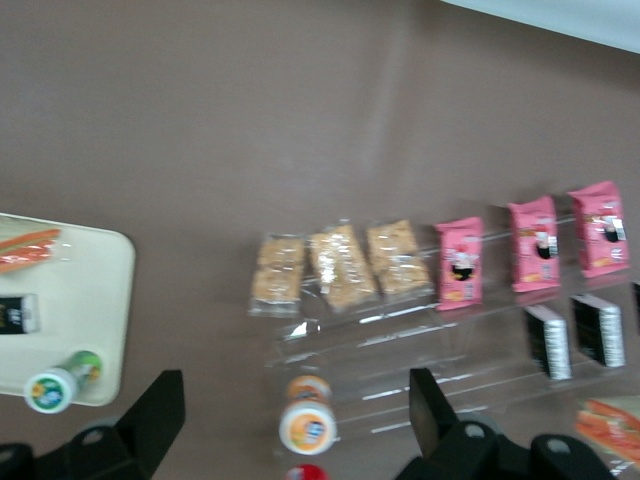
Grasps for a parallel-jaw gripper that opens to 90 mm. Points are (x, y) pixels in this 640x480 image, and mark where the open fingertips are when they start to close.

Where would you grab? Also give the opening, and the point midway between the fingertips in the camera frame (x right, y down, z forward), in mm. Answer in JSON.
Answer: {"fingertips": [[315, 282], [368, 259]], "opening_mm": 83, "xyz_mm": [25, 44, 550]}

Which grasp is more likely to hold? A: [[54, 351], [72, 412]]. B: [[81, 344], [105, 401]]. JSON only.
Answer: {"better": "A", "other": "slips"}

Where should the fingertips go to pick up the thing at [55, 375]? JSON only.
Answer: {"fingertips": [[46, 360], [81, 403]]}

